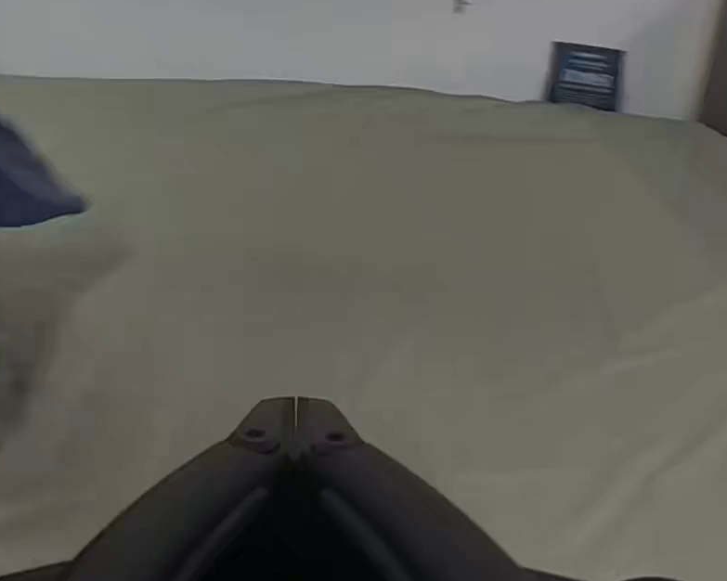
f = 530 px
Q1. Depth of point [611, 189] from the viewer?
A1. 667 mm.

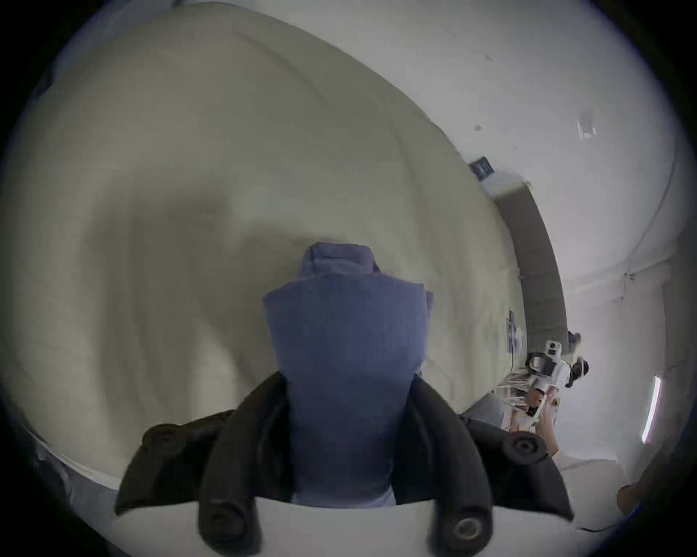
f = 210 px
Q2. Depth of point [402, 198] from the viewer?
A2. 312 mm.

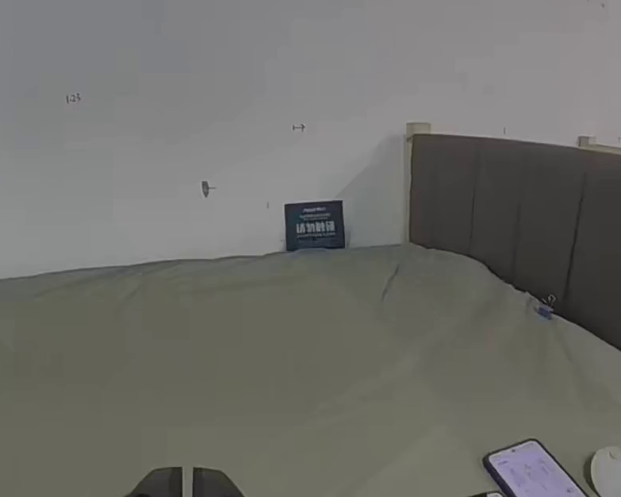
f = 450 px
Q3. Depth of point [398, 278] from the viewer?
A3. 959 mm.

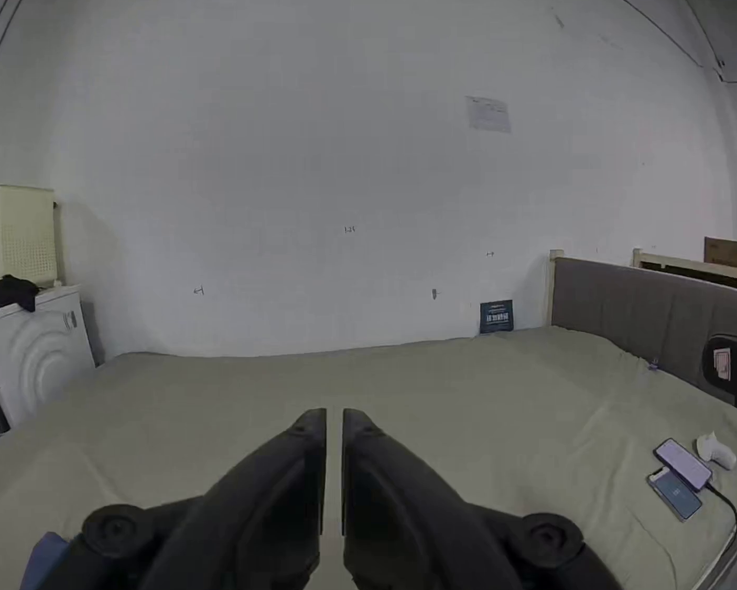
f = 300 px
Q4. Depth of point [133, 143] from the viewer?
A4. 921 mm.

